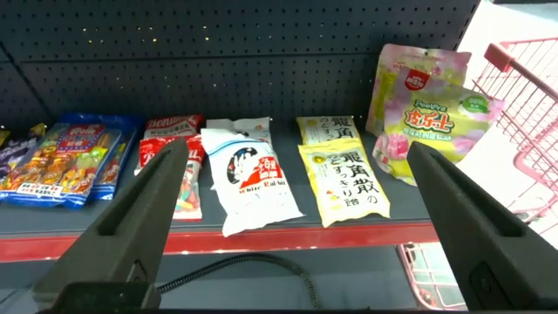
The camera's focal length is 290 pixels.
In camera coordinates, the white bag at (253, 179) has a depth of 18.6 inches.
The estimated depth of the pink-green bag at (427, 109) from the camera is 18.1 inches.
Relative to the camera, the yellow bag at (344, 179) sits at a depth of 19.9 inches.
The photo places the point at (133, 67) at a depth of 21.4 inches.
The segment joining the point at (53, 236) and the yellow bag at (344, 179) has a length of 19.0 inches.
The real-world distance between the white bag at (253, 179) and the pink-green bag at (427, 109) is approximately 12.0 inches.
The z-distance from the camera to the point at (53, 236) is 17.5 inches.
